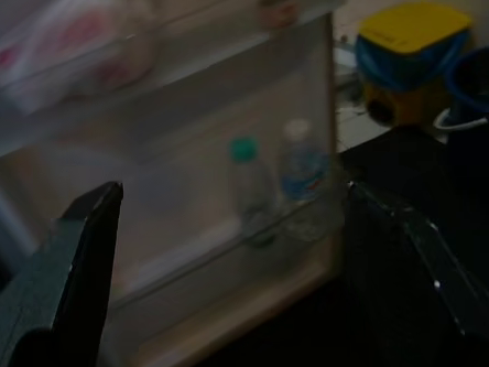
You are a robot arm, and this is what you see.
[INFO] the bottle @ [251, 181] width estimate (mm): 43
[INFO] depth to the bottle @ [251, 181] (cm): 44.7
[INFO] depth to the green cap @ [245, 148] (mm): 417
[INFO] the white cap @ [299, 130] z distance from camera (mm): 448
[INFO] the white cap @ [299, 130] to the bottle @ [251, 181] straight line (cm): 7.0
